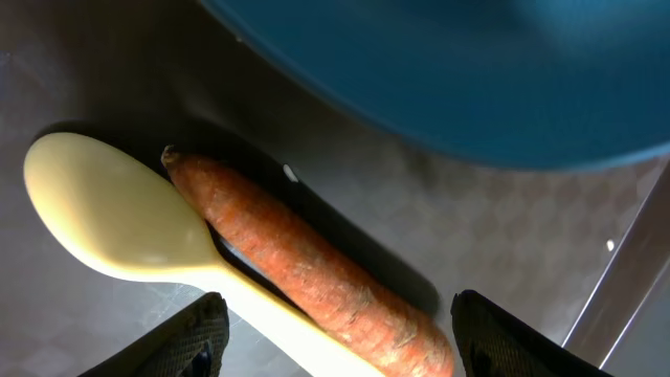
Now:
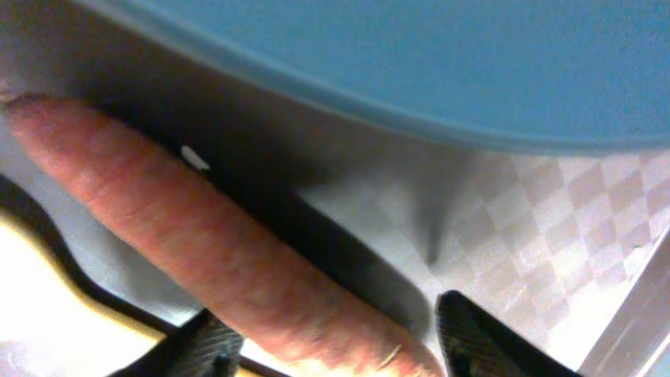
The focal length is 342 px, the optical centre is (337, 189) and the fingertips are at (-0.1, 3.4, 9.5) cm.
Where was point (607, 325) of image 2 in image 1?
[585, 308]
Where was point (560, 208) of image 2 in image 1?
[548, 210]
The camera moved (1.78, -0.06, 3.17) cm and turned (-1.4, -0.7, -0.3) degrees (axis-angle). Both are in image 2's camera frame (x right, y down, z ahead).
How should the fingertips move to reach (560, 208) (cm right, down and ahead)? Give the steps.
Match in image 1: (548, 210)
Lens distortion: small
Corrected for the turn = (548, 210) rotated by (1.4, 0.7, 0.3) degrees = (553, 203)
Shift in x = 553 - 560 = -7 px, too small to triangulate
Depth ≈ 10.7 cm
Right of the camera = (x - centre x) * depth / focal length = (560 - 337) * 10.7 / 342 = 7.0 cm
Down from the camera = (y - centre y) * depth / focal length = (208 - 189) * 10.7 / 342 = 0.6 cm
Offset = (right, down, depth) - fingertips = (7.0, 0.6, 10.7) - (-0.1, 3.4, 9.5) = (7.1, -2.8, 1.2) cm
Would the fingertips close on that exact spot? no
